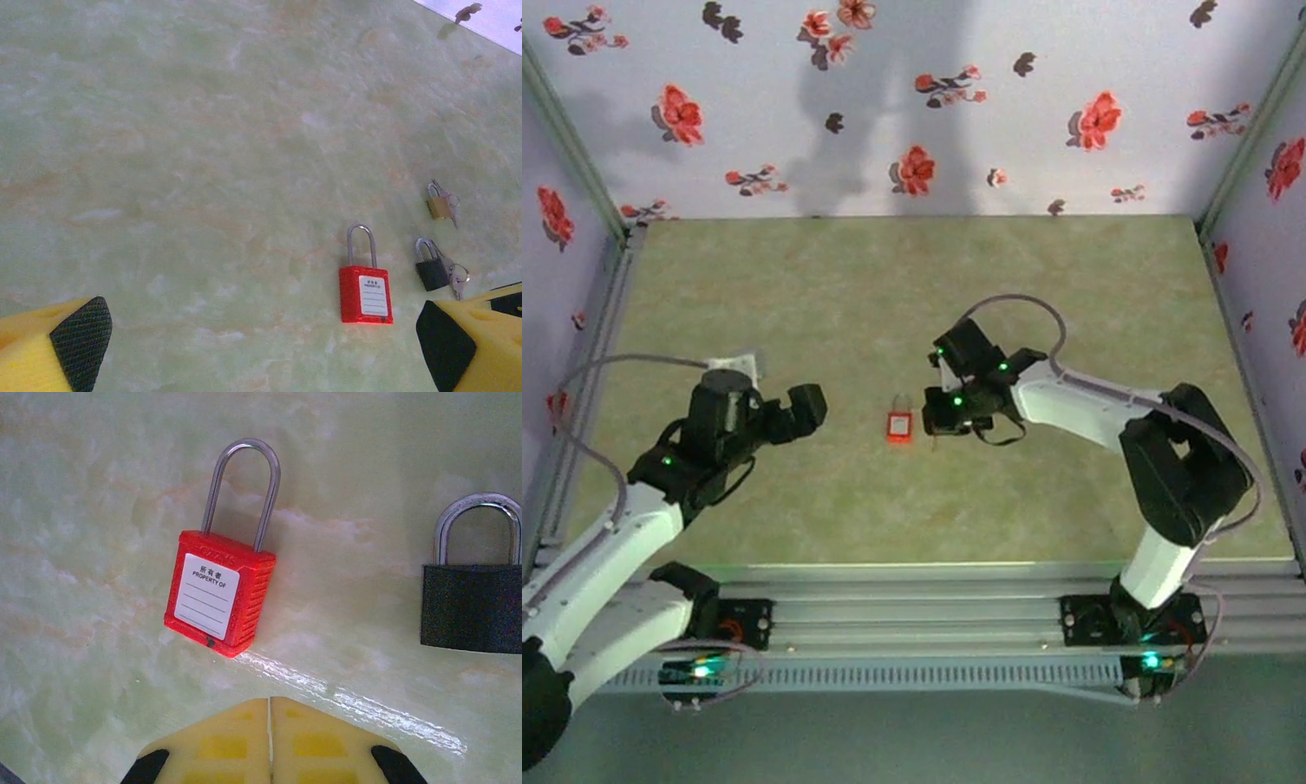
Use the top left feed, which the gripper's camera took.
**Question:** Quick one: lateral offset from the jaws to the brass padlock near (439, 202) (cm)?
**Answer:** right by 19.5 centimeters

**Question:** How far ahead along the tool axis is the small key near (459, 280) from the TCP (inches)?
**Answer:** 7.3 inches

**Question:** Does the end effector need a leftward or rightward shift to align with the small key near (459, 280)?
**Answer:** right

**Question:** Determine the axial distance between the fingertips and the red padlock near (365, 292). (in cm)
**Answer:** 12.2 centimeters

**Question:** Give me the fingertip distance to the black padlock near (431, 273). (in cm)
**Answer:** 27.5 centimeters

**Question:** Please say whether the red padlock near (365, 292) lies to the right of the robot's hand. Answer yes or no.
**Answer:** yes

